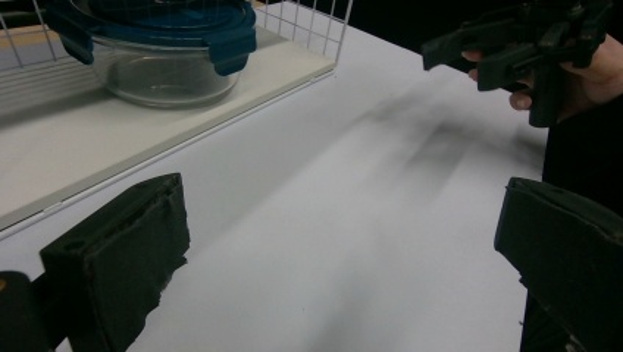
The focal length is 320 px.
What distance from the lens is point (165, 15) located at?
9.61 inches

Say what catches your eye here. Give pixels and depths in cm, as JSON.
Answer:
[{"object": "blue plastic lid", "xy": [157, 21], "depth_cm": 23.6}]

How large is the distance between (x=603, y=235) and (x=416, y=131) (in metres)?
0.304

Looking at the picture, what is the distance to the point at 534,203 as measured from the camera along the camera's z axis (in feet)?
0.248

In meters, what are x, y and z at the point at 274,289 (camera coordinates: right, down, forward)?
(-0.022, 0.066, 0.186)

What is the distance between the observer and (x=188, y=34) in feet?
0.761

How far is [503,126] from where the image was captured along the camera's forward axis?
0.402 m

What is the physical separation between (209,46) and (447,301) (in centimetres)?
24.2

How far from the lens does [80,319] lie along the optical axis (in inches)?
2.32

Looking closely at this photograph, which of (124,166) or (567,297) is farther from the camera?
(124,166)

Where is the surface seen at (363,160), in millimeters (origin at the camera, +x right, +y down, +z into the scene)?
(48, -15, 295)

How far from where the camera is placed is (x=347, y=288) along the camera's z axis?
195 mm

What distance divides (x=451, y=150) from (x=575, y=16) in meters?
0.144

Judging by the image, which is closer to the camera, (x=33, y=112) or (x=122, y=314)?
(x=122, y=314)

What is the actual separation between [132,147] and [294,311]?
0.164 meters

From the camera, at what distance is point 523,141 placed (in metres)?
0.383

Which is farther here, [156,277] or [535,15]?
[535,15]

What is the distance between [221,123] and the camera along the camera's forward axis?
0.939 feet
